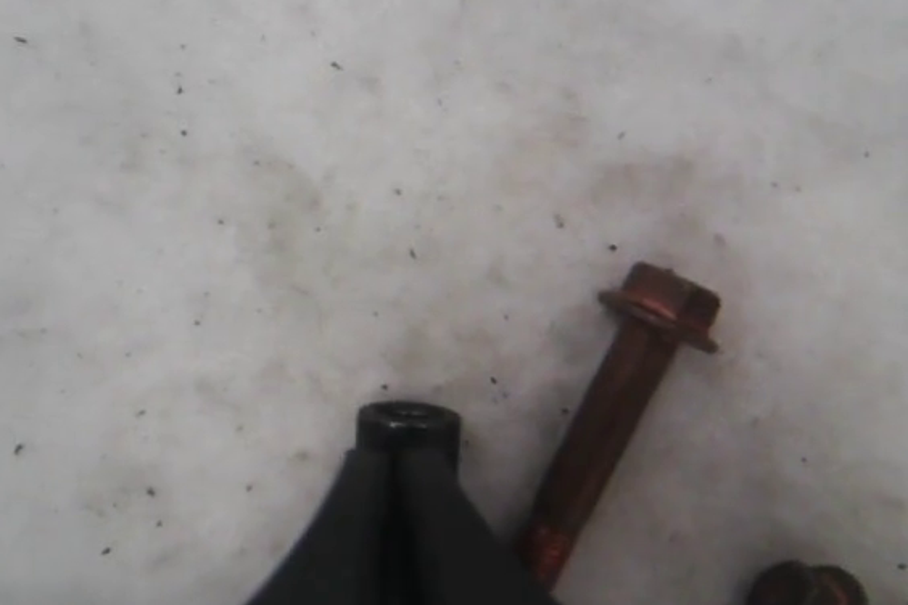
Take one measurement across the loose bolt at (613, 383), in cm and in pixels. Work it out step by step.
Real span ~ 4.9 cm
Opposite edges: (529, 508), (685, 280)
Apparent span = sqrt((685 - 529)**2 + (508 - 280)**2) = 276 px
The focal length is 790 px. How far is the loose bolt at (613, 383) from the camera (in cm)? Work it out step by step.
Depth = focal length * real span / apparent span = 790 * 4.9 / 276 = 14.0 cm
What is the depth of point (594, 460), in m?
0.14
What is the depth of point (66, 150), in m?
0.14
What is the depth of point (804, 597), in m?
0.13
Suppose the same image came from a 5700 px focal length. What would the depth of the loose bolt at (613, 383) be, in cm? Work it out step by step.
Depth = focal length * real span / apparent span = 5700 * 4.9 / 276 = 101.2 cm
